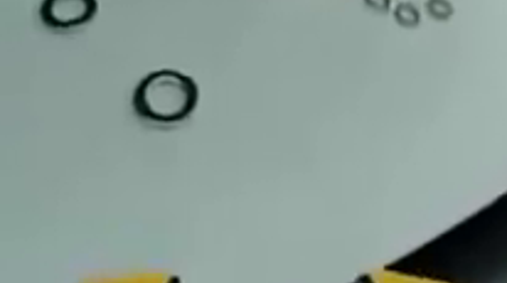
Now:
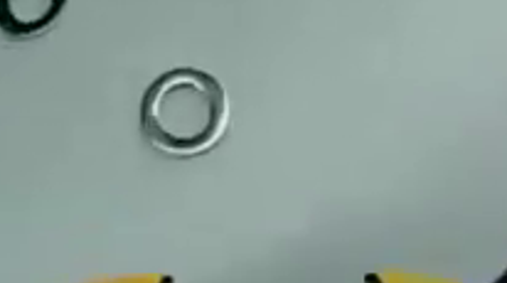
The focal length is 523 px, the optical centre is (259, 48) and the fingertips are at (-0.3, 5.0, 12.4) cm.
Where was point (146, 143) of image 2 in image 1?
[136, 114]
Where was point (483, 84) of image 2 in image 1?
[397, 122]
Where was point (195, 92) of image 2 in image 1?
[177, 88]
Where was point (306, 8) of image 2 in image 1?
[269, 49]
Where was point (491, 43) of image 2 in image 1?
[407, 94]
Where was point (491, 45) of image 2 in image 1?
[407, 96]
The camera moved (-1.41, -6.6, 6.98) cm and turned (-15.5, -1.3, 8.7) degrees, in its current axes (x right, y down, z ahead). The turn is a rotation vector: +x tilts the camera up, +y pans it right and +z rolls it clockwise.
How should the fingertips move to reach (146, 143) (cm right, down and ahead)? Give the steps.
Match in image 1: (136, 114)
Lens distortion: small
With the camera's turn undone = (136, 114) rotated by (15.5, 1.3, -8.7) degrees = (149, -11)
Disparity in y = -11 − 143 = -154 px
Pixels from centre = -11 − 48 = -59 px
Depth = (focal length × move down − pixels from centre × move ahead) ÷ disparity = (523 × (-6.6) − (-59) × 6.98) ÷ (-154) = (-3451.8 − (-411.82)) ÷ (-154) = -3039.98 ÷ (-154) = 19.7 cm
Right of the camera ≈ -4.4 cm
Down from the camera ≈ 3.7 cm
From the fingertips = (right, down, depth) − fingertips = (-4.4, 3.7, 19.7) − (-0.3, 5.0, 12.4) = (-4.1, -1.3, 7.3) cm
Would closing now pinch that exact spot? no
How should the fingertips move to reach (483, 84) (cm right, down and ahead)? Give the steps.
Match in image 1: (397, 122)
Lens distortion: large, but it mostly cancels out here
With the camera's turn undone = (397, 122) rotated by (15.5, 1.3, -8.7) degrees = (409, -43)
Disparity in y = -43 − 84 = -127 px
Pixels from centre = -43 − 48 = -91 px
Depth = (focal length × move down − pixels from centre × move ahead) ÷ disparity = (523 × (-6.6) − (-91) × 6.98) ÷ (-127) = (-3451.8 − (-635.18)) ÷ (-127) = -2816.62 ÷ (-127) = 22.2 cm
Right of the camera ≈ 10.2 cm
Down from the camera ≈ 1.7 cm
From the fingertips = (right, down, depth) − fingertips = (10.2, 1.7, 22.2) − (-0.3, 5.0, 12.4) = (10.5, -3.3, 9.8) cm
Would closing now pinch that exact spot? no
